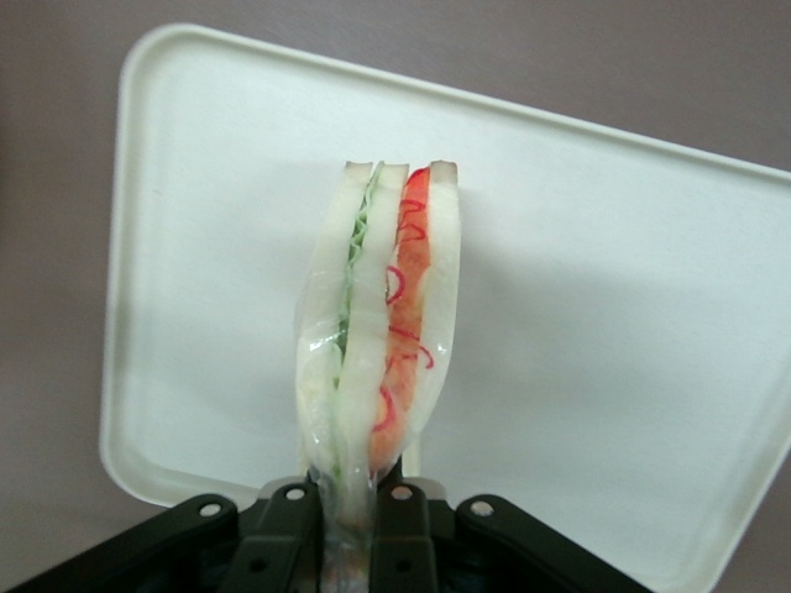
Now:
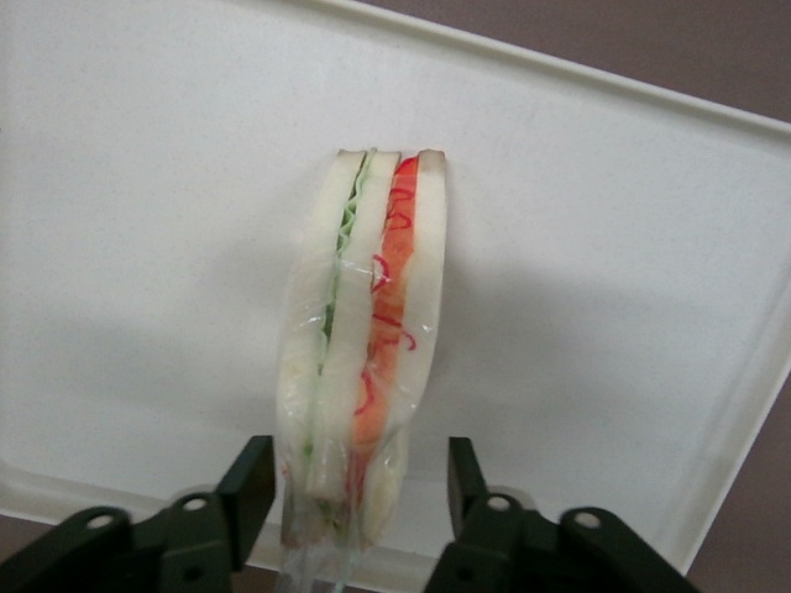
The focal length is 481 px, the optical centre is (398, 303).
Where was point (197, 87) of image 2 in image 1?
[316, 154]
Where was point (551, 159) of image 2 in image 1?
[612, 210]
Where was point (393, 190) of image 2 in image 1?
moved
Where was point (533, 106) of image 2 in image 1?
[597, 166]
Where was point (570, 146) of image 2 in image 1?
[628, 198]
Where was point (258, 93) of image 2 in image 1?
[367, 158]
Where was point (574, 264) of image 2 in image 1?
[630, 297]
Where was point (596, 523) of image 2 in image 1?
on the gripper
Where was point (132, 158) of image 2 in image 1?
[261, 212]
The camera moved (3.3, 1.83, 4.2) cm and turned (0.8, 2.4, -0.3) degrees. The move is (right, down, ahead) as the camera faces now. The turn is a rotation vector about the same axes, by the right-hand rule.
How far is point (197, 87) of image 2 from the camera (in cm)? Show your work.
Match in image 1: (316, 154)
Lens distortion: small
Without the rotation = (316, 154) rotated by (-0.8, -2.4, 0.3) degrees = (296, 160)
Parallax in x = 296 - 197 = 99 px
Pixels from centre = 296 - 398 = -102 px
Depth = (focal length * move right - pixels from centre * move ahead) / parallax = (481 * 3.3 - (-102) * 4.2) / 99 = (1587.3 - (-428.4)) / 99 = 2015.7 / 99 = 20.4 cm
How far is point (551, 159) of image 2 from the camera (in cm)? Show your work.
Match in image 1: (612, 210)
Lens distortion: small
Without the rotation = (612, 210) rotated by (-0.8, -2.4, 0.3) degrees = (588, 220)
Parallax in y = 220 - 159 = 61 px
Pixels from centre = 220 - 303 = -83 px
Depth = (focal length * move down - pixels from centre * move ahead) / parallax = (481 * 1.83 - (-83) * 4.2) / 61 = (880.23 - (-348.6)) / 61 = 1228.83 / 61 = 20.1 cm
